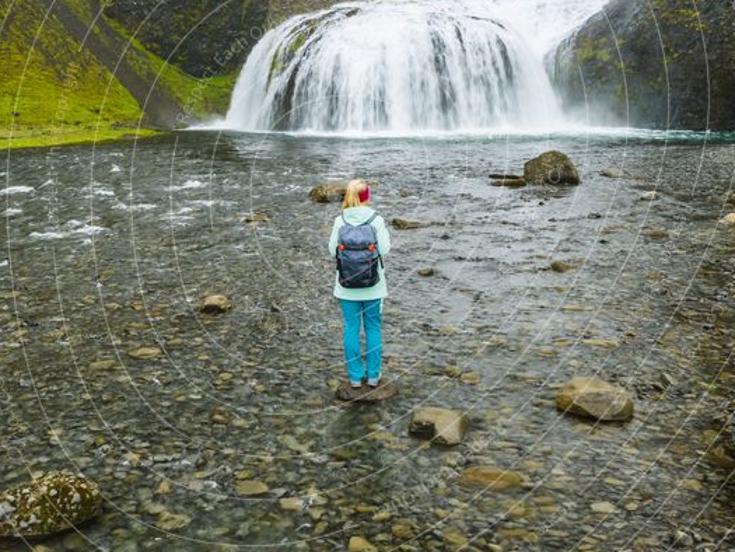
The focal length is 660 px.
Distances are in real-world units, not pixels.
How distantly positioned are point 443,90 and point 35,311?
152 feet

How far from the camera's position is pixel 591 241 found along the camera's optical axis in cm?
1705

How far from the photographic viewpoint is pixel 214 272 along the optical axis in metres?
15.0

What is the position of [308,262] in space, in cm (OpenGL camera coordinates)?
(-142, 33, -1566)

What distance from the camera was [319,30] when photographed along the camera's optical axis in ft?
200

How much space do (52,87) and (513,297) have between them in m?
72.5

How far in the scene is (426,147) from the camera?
40227mm

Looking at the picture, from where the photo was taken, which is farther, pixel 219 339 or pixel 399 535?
pixel 219 339

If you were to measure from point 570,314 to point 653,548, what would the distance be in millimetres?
6333

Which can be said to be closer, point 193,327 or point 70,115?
point 193,327

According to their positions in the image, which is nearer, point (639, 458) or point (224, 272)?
point (639, 458)

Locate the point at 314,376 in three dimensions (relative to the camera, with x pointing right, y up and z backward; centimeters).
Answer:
(-78, -143, -963)

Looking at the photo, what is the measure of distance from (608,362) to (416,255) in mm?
6908

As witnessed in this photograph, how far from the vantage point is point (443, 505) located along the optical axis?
665 centimetres

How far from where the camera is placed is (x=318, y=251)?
16.6 meters

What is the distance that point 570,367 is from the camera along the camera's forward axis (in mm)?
9807

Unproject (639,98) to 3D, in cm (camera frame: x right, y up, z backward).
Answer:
(2124, 1393, -5155)

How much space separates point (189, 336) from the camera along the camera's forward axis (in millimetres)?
11126

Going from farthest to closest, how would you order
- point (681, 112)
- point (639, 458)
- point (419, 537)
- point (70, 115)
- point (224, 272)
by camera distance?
1. point (70, 115)
2. point (681, 112)
3. point (224, 272)
4. point (639, 458)
5. point (419, 537)

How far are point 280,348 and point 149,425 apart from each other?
2.88 metres

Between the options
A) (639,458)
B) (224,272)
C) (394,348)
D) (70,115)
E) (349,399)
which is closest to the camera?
(639,458)

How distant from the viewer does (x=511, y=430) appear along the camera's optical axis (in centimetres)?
807

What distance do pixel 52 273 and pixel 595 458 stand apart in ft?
40.2
